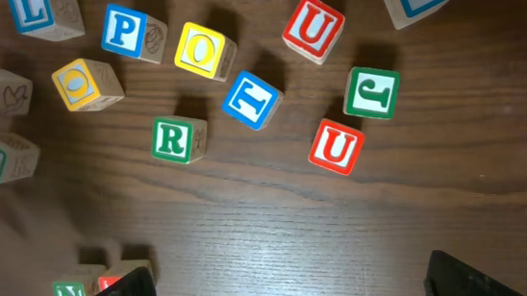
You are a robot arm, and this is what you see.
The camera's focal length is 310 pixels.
(1) From the viewpoint of someone standing in front of the camera but facing away from the lens, on which side, left or right, does the green-lettered cube at (372,87) sit relative to the light-wood cube at (7,153)?
1) right
2) left
Solution: 1
(2) If the photo is rotated 180 degrees, on which side of the light-wood cube at (7,153) does the green-lettered cube at (372,87) appear, right or left?
1) left
2) right
Solution: 1
